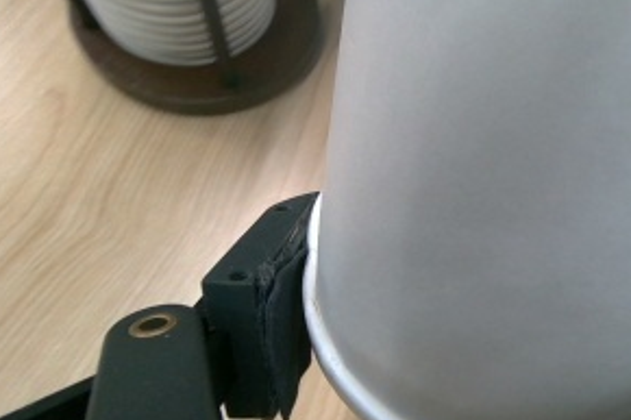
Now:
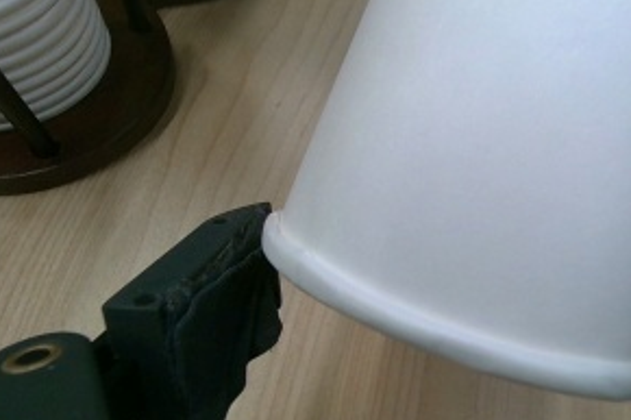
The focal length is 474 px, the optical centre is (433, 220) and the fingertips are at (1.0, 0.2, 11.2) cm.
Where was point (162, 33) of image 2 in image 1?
out of view
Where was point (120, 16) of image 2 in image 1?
out of view
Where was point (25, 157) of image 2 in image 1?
[214, 87]
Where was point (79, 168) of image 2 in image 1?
[250, 99]
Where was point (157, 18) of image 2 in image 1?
out of view
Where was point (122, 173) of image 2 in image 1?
[279, 106]
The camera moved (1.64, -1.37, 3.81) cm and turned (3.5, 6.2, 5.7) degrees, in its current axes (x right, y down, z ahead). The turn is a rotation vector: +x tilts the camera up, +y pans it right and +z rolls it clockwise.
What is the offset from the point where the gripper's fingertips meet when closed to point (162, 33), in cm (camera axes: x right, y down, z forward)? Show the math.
Same point in image 1: out of view, so can't triangulate
Depth ≈ 19.4 cm
Right of the camera = (x − centre x) × depth ÷ focal length = (162 − 433) × 19.4 ÷ 474 = -11.1 cm
Down from the camera = (y − centre y) × depth ÷ focal length = (33 − 220) × 19.4 ÷ 474 = -7.7 cm
Offset = (right, down, depth) − fingertips = (-11.1, -7.7, 19.4) − (1.0, 0.2, 11.2) = (-12.1, -7.9, 8.2) cm
Would closing now pinch that exact spot? no
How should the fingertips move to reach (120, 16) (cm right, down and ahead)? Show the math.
Same point in image 1: out of view, so can't triangulate
Depth ≈ 19.0 cm
Right of the camera ≈ -12.7 cm
Down from the camera ≈ -8.3 cm
Offset = (right, down, depth) − fingertips = (-12.7, -8.3, 19.0) − (1.0, 0.2, 11.2) = (-13.7, -8.5, 7.8) cm
Would closing now pinch that exact spot? no
